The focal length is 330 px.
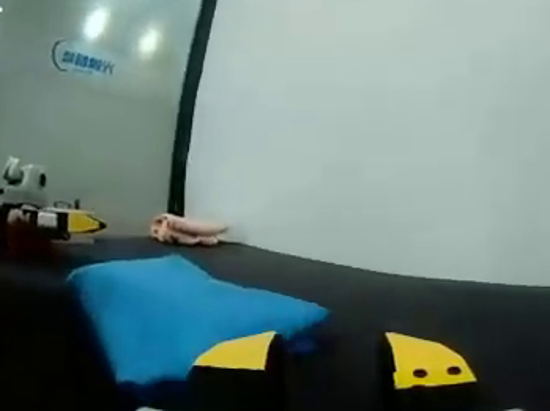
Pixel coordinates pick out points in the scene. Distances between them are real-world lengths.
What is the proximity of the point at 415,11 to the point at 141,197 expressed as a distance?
1.046 meters

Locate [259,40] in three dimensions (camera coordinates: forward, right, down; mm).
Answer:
(963, -66, -519)

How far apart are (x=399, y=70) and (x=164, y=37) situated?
945 mm

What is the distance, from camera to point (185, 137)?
1.218 meters

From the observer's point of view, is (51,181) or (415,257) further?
(51,181)

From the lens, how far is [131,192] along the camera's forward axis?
3.694ft

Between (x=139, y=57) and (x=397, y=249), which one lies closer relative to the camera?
(x=397, y=249)

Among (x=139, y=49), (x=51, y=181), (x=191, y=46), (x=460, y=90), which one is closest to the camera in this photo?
(x=460, y=90)

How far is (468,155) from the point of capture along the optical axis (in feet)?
1.668

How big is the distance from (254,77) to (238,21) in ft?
0.976

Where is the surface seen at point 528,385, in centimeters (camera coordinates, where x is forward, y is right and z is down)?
(14.9, 15.9, 12.7)

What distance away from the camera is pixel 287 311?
0.845ft

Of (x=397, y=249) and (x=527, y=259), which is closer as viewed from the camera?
(x=527, y=259)

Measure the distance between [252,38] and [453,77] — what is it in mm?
690

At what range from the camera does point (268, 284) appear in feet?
1.616

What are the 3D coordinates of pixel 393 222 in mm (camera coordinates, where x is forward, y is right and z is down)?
(619, 229, 36)

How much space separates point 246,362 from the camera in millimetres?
86

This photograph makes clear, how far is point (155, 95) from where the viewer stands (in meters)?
1.146

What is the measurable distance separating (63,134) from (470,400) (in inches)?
46.34

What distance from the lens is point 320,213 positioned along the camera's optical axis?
0.754 m

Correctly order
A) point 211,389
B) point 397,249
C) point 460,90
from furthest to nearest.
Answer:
1. point 397,249
2. point 460,90
3. point 211,389

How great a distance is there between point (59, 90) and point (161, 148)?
455 millimetres

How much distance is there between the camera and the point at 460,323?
292mm
